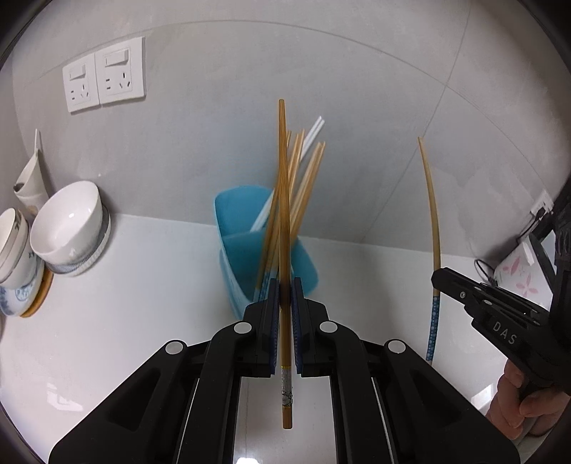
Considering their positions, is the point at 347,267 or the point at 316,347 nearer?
the point at 316,347

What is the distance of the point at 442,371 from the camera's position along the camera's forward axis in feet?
0.879

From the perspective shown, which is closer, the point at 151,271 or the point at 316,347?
the point at 316,347

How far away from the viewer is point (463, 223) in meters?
0.369

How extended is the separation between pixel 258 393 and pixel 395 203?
14.23 inches

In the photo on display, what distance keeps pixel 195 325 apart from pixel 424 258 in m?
0.488

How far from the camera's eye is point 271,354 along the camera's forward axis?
0.071 meters

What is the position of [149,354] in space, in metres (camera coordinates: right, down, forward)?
(-0.187, 0.167, 0.230)

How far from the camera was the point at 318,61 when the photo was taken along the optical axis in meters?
0.183

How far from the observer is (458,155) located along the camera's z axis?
9.88 inches

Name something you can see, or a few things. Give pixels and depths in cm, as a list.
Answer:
- brown bamboo chopstick (284, 213): 13.7 cm

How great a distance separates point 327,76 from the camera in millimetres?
197

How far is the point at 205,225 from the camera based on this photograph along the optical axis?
0.388 meters

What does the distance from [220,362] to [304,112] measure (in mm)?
259

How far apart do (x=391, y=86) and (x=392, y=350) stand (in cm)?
27.1

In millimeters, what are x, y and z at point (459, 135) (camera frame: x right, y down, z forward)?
(265, -149, 224)

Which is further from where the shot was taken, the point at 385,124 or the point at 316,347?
the point at 385,124

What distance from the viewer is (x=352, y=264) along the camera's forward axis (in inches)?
15.43
